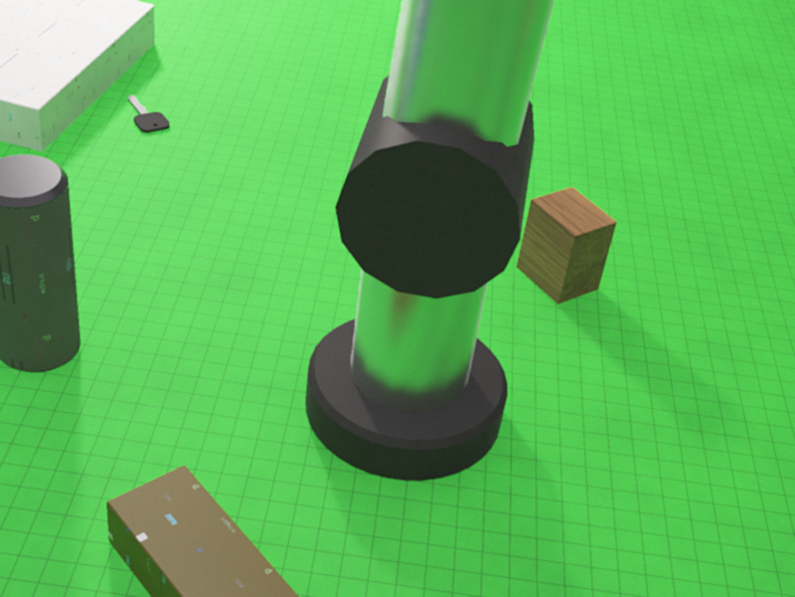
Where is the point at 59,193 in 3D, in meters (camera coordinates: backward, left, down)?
(-0.675, 0.195, -0.060)

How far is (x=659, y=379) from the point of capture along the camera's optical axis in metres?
0.807

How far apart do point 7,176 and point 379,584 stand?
0.315m

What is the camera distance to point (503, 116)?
585 mm

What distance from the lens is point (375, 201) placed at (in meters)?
0.597

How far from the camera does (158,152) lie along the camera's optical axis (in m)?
0.959

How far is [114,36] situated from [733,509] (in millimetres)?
653

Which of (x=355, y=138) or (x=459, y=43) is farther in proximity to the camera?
(x=355, y=138)

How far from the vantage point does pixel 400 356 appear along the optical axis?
0.678 metres

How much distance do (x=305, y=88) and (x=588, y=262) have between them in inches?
13.93

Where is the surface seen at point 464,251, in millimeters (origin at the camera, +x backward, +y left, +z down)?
(-606, -35, -24)

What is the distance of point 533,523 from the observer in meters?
0.692

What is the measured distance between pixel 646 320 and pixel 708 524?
0.629ft

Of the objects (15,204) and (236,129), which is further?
(236,129)

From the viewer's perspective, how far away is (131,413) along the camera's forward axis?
726mm

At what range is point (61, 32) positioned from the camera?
1018mm

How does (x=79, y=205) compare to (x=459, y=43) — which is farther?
(x=79, y=205)
